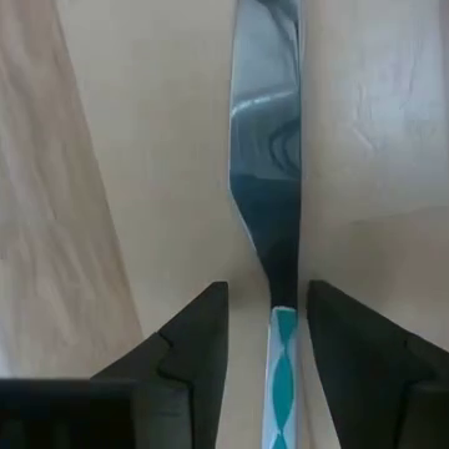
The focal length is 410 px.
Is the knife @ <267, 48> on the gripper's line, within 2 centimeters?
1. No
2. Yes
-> 1
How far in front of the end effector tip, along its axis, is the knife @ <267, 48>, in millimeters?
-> 8 millimeters.
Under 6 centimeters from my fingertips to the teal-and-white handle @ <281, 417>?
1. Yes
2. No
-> 1
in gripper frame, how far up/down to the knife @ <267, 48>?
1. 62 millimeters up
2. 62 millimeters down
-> 1
